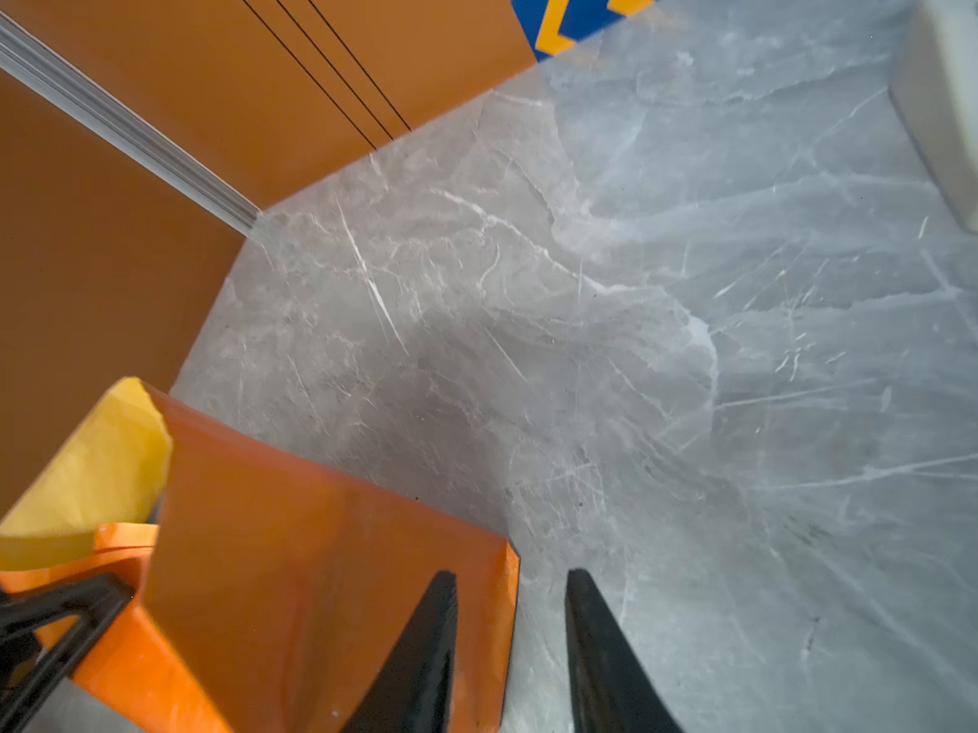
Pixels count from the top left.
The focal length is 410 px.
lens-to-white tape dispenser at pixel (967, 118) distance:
17.5 cm
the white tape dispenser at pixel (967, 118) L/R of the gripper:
Right
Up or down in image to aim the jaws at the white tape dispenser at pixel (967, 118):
Up
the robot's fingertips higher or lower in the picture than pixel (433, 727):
Higher
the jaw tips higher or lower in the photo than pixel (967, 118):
Lower
